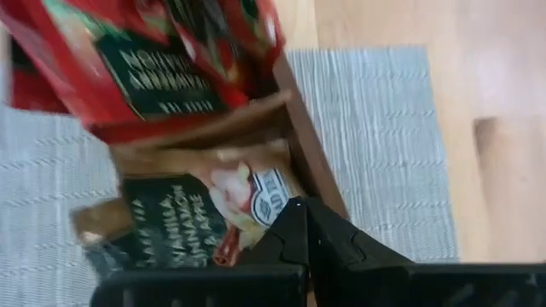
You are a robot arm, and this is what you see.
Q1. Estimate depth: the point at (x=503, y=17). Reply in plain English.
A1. The camera sees the point at (x=503, y=17) at a depth of 18.6 centimetres.

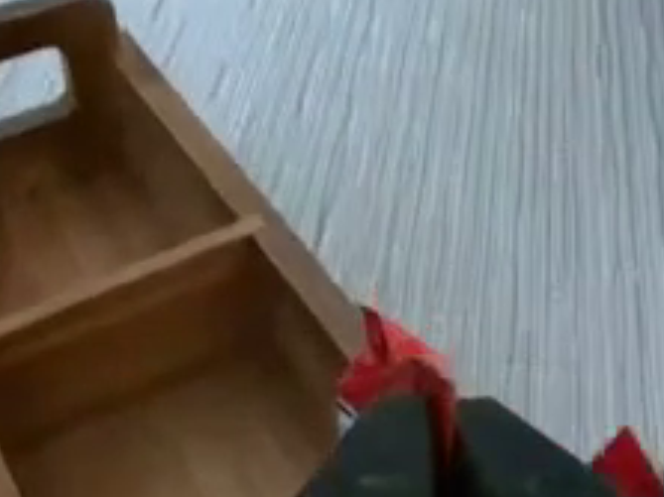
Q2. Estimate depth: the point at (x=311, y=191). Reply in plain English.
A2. The camera sees the point at (x=311, y=191) at a depth of 28.4 centimetres.

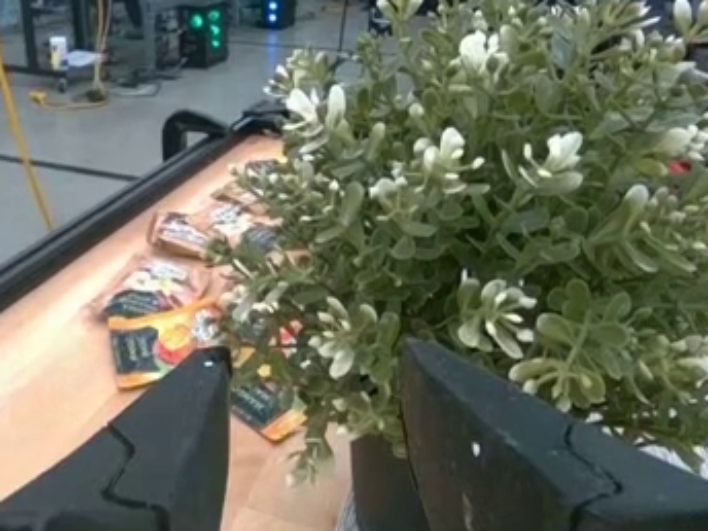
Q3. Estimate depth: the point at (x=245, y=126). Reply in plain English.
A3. The camera sees the point at (x=245, y=126) at a depth of 75.0 centimetres.

